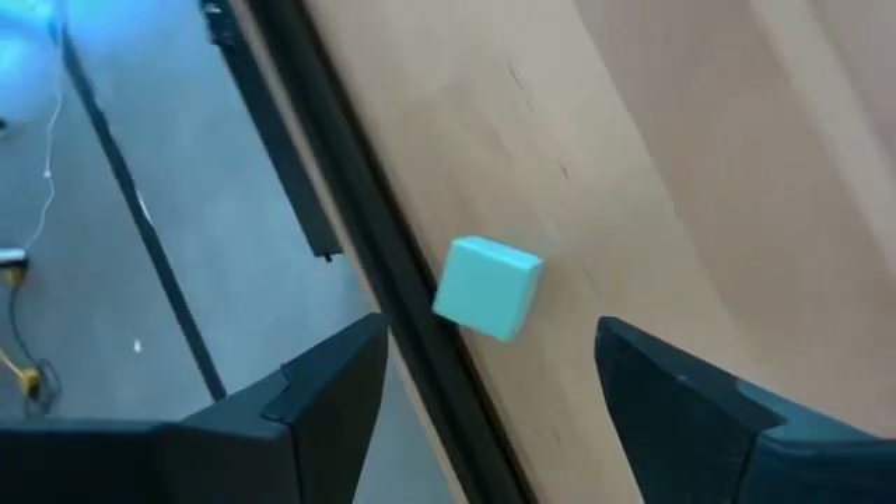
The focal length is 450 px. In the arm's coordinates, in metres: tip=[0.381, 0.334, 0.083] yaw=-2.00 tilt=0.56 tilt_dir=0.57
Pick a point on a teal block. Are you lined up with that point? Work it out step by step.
Teal block: at (490, 275)
Where the gripper would land: (569, 296)
Offset right in the image ≈ -0.021 m
Offset up in the image ≈ 0.010 m
Image right, in the arm's axes = (cos(yaw), sin(yaw)) = (cos(-2.00), sin(-2.00)) = (-0.416, -0.909)
Image up, in the arm's axes = (-sin(yaw), cos(yaw)) = (0.909, -0.416)
Move = offset right · image right + offset up · image up = -0.021 · (-0.416, -0.909) + 0.010 · (0.909, -0.416) = (0.018, 0.015) m
Target = tip + move = (0.381, 0.334) + (0.018, 0.015) = (0.399, 0.349) m
Distance to move = √(0.018² + 0.015²) = 0.023 m
Lined up (within 0.02 m)? 0.023 ≥ 0.02, so no
